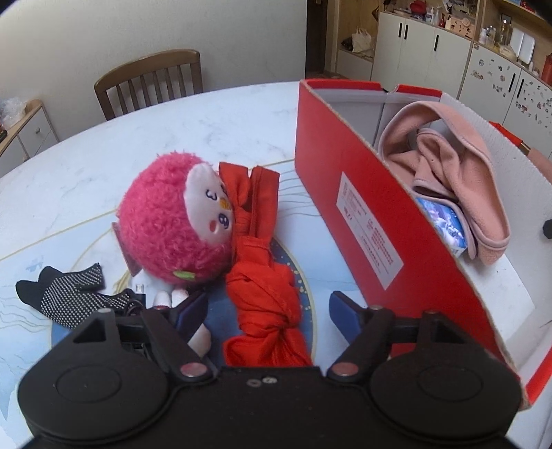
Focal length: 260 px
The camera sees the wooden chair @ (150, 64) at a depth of 73.5 cm.
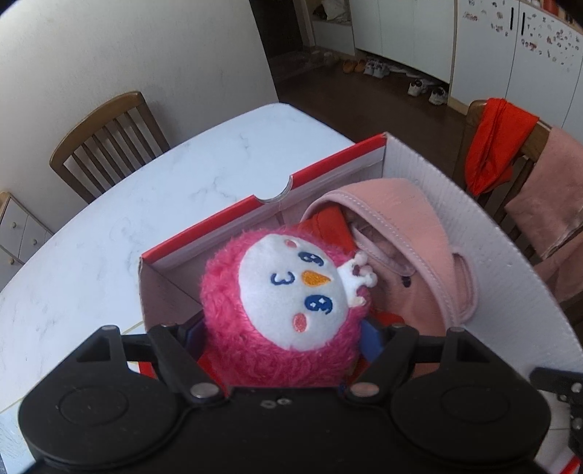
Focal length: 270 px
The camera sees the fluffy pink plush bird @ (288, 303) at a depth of 10.9 cm.
